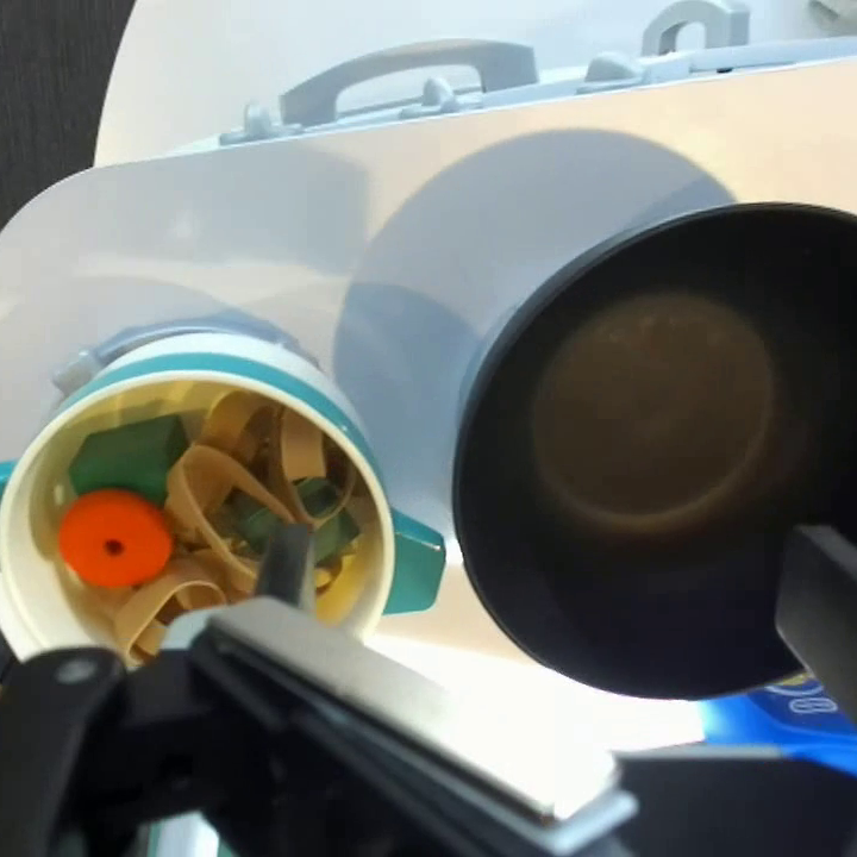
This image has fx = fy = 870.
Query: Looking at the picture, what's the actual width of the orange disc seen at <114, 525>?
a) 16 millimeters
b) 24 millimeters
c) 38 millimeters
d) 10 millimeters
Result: c
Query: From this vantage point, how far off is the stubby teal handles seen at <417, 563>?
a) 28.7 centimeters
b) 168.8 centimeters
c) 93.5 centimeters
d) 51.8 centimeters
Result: a
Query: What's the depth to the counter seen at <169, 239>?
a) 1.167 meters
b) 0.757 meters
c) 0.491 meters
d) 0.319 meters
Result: d
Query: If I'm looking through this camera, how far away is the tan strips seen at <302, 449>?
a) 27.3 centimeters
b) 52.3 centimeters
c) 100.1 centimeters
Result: a
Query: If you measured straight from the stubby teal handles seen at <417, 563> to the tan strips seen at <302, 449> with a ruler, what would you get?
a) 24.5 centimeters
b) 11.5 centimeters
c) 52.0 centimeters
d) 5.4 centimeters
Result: d
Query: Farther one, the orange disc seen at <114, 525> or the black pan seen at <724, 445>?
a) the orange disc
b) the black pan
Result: b
